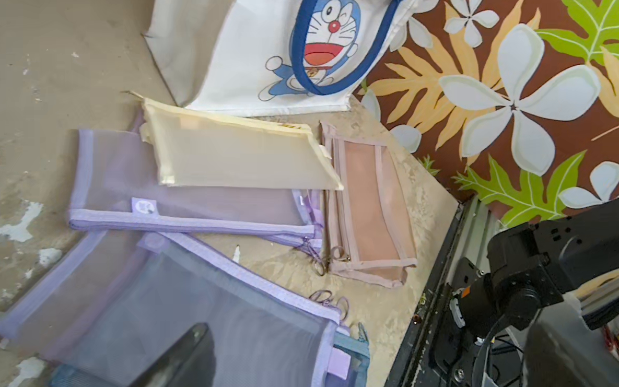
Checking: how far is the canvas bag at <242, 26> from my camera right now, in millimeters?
About 387 mm.
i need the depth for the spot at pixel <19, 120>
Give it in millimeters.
About 358 mm.
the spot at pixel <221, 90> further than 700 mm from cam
No.
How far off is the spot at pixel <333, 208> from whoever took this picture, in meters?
About 0.463 m.
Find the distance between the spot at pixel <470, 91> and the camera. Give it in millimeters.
About 625 mm.
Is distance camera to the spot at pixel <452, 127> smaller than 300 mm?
No.
